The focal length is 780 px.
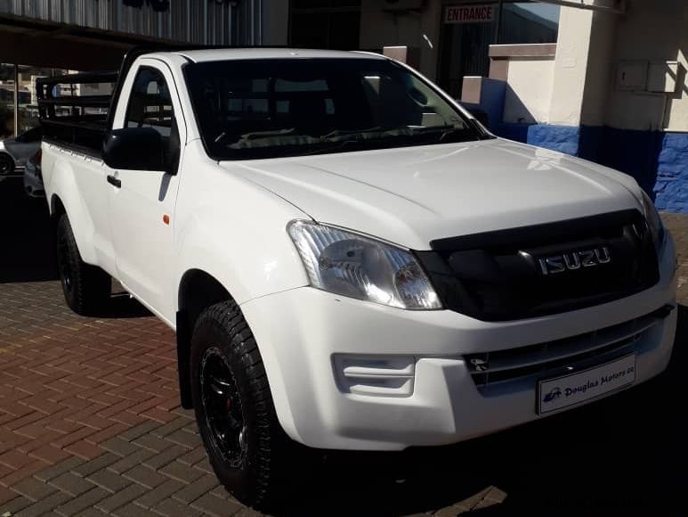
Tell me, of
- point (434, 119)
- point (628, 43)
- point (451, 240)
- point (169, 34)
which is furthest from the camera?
point (169, 34)

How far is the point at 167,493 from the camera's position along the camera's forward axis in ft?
10.8

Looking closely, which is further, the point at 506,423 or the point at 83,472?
the point at 83,472

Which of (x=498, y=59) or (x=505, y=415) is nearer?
(x=505, y=415)

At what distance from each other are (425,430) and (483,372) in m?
0.27

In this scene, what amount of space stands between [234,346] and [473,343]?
34.7 inches

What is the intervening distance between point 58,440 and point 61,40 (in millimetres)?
14142

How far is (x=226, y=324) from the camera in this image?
2.89 metres

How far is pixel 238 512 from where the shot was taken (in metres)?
3.11

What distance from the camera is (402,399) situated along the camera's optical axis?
2531 mm

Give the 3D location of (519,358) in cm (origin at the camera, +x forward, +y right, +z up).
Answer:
(263, 59, -34)

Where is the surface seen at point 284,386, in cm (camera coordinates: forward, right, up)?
(262, -20, -43)

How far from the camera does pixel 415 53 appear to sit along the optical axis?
12.4m

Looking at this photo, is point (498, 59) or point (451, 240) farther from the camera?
point (498, 59)

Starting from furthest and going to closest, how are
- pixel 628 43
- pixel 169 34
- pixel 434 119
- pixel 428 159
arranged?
1. pixel 169 34
2. pixel 628 43
3. pixel 434 119
4. pixel 428 159

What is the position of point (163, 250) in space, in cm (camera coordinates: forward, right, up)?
(361, -84, 4)

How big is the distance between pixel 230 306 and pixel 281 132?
1124 millimetres

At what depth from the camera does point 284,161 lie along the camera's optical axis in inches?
135

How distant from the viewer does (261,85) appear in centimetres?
403

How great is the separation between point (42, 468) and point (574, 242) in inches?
100

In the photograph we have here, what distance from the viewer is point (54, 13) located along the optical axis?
11.3 metres

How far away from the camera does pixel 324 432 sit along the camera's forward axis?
259cm

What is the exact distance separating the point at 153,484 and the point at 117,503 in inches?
7.3
